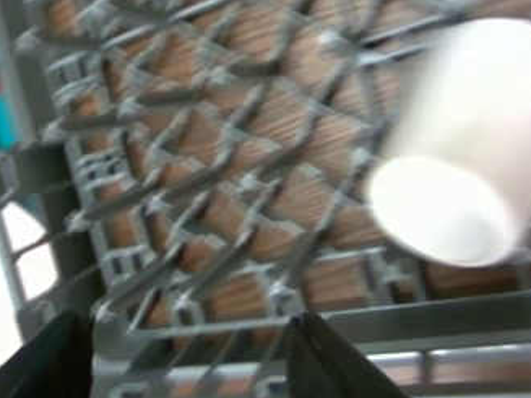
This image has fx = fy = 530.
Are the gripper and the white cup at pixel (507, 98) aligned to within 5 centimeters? no
